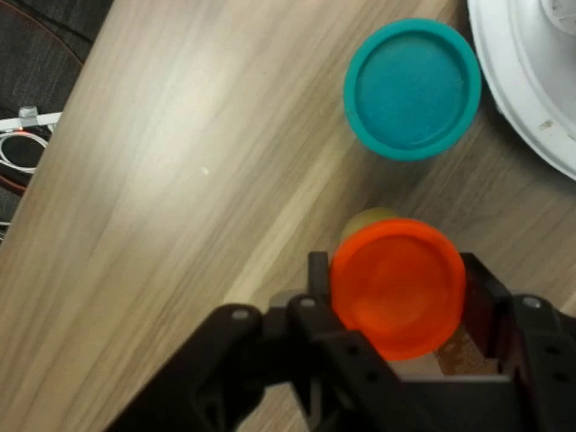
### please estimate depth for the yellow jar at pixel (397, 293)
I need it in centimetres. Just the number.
15

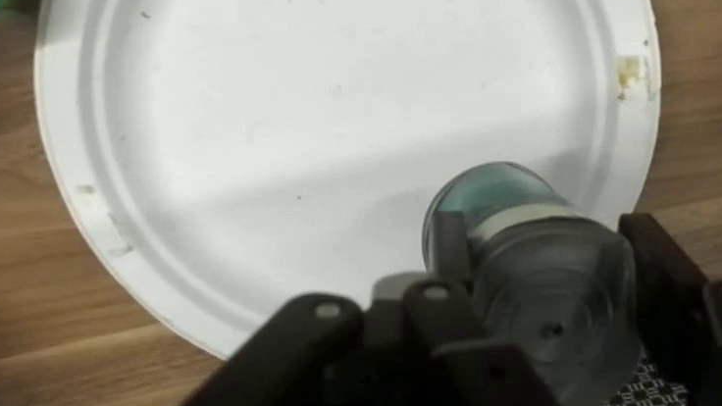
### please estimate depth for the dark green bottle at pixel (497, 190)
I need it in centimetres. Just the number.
18

